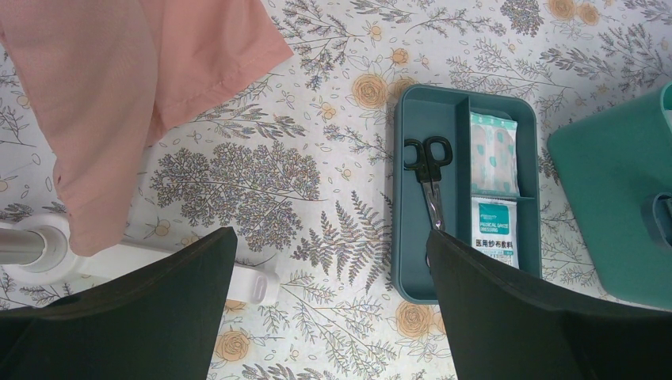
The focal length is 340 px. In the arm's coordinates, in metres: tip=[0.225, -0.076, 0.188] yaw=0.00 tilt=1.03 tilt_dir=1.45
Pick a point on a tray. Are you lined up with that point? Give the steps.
Tray: at (433, 110)
Where the gripper would land if lowered straight down: (299, 241)
Offset right in the picture ≈ 0.144 m
Offset up in the picture ≈ 0.142 m
Picture right, in the arm's axes = (cos(yaw), sin(yaw)) = (cos(0.00), sin(0.00)) = (1.000, 0.000)
Picture up, in the arm's axes = (-sin(yaw), cos(yaw)) = (0.000, 1.000)
Move = offset right × picture right + offset up × picture up = 0.144 × (1.000, 0.000) + 0.142 × (0.000, 1.000) = (0.144, 0.142) m
New position = tip + move = (0.225, -0.076) + (0.144, 0.142) = (0.369, 0.066) m
Length of the move = √(0.144² + 0.142²) = 0.202 m
Lined up (within 0.02 m)? 0.202 ≥ 0.02, so no
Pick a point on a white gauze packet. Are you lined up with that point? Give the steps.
White gauze packet: at (493, 211)
Where the gripper would land if lowered straight down: (299, 241)
Offset right in the picture ≈ 0.204 m
Offset up in the picture ≈ 0.031 m
Picture right, in the arm's axes = (cos(yaw), sin(yaw)) = (cos(0.00), sin(0.00)) = (1.000, 0.000)
Picture up, in the arm's axes = (-sin(yaw), cos(yaw)) = (0.000, 1.000)
Move = offset right × picture right + offset up × picture up = 0.204 × (1.000, 0.000) + 0.031 × (0.000, 1.000) = (0.204, 0.031) m
New position = tip + move = (0.225, -0.076) + (0.204, 0.031) = (0.429, -0.045) m
Length of the move = √(0.204² + 0.031²) = 0.206 m
Lined up (within 0.02 m)? 0.206 ≥ 0.02, so no
